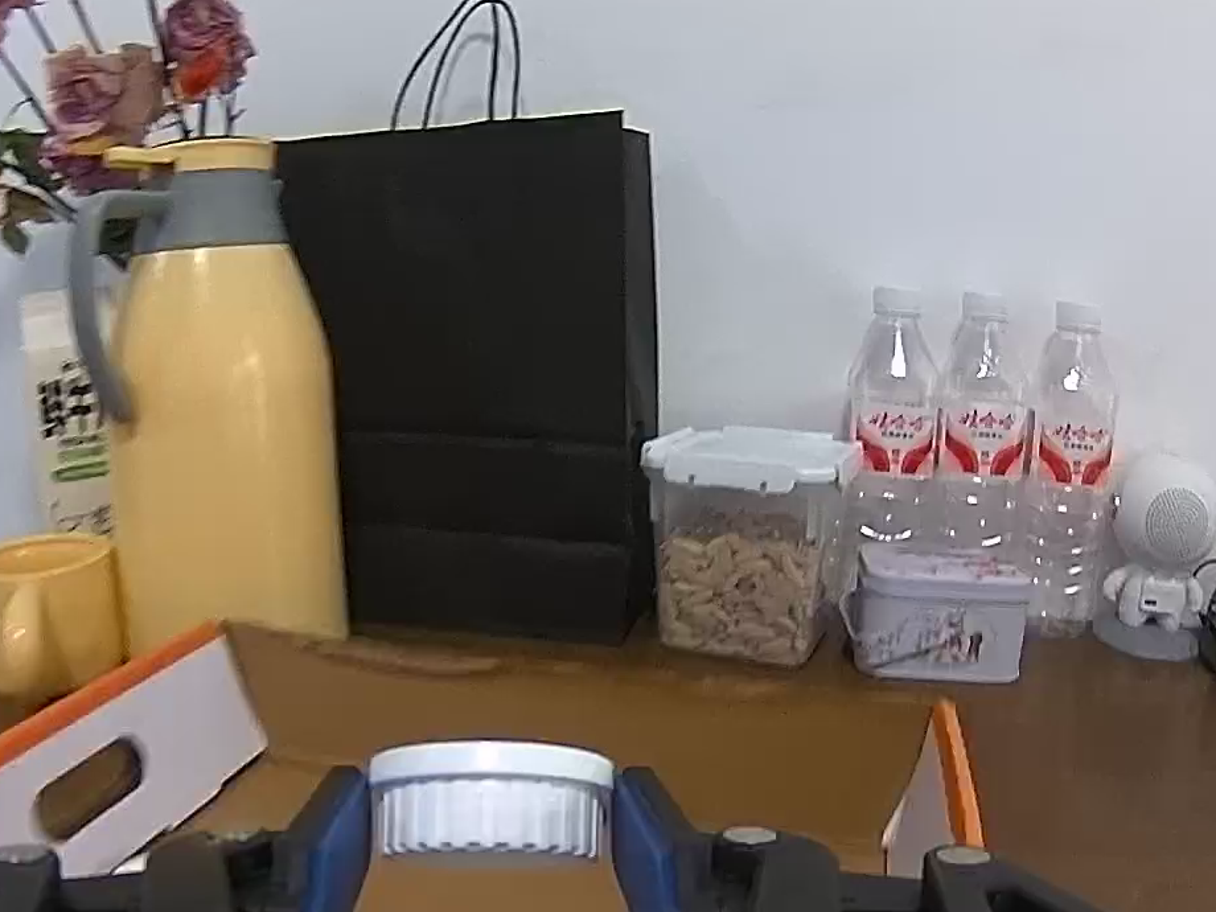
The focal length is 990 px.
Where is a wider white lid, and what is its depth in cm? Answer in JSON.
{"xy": [765, 460], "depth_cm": 55.7}
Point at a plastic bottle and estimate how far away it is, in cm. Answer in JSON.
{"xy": [1073, 389], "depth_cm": 56.4}
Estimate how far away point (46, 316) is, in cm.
63.2
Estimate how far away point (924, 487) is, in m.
0.599
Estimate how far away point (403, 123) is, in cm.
68.9
